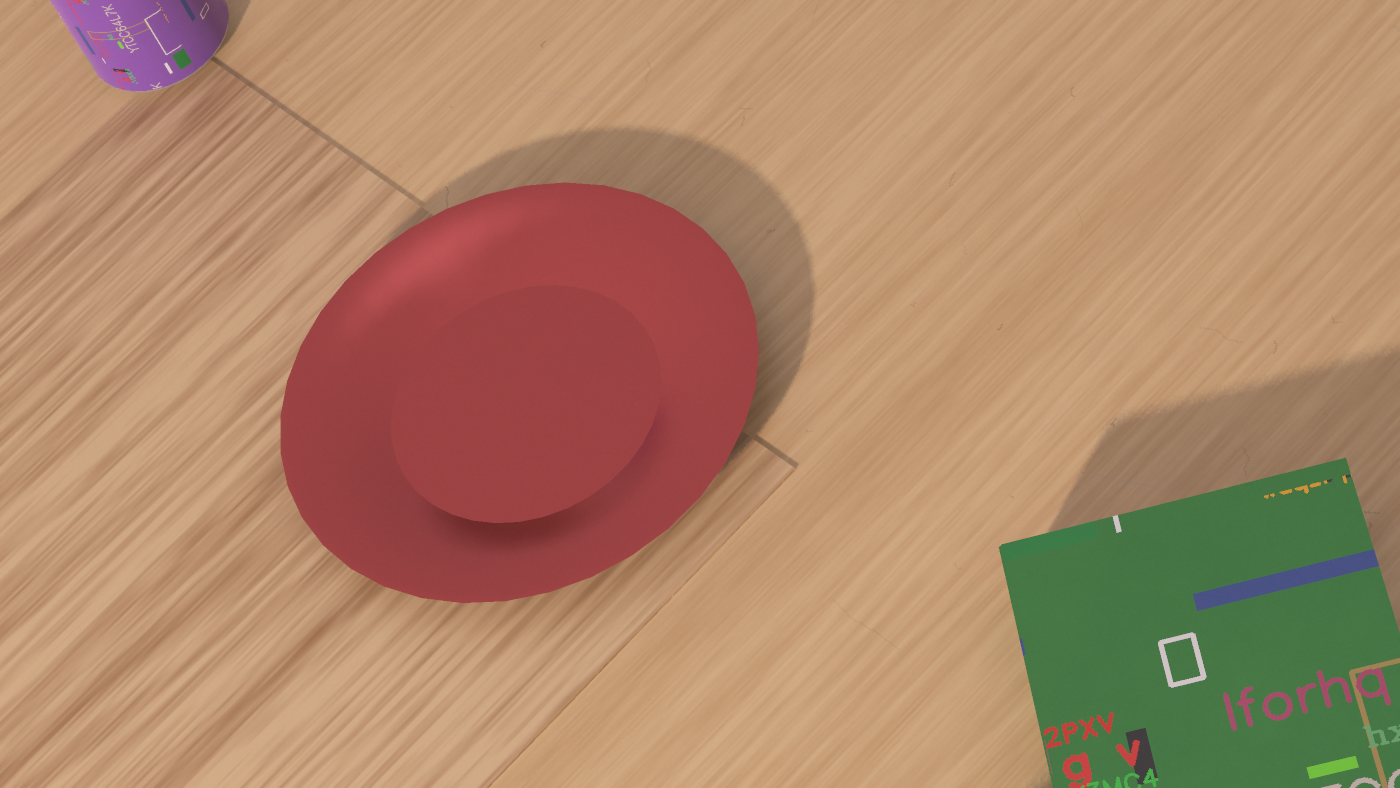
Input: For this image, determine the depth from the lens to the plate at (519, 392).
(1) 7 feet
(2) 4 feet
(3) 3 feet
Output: (2) 4 feet
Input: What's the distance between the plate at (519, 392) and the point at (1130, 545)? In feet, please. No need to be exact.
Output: 1 foot
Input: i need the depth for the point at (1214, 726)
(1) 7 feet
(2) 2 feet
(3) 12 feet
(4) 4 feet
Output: (4) 4 feet
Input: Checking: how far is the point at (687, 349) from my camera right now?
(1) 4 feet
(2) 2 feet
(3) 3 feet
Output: (1) 4 feet
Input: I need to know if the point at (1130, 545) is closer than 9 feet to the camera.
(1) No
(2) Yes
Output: (2) Yes
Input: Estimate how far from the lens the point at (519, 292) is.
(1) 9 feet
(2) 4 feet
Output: (2) 4 feet
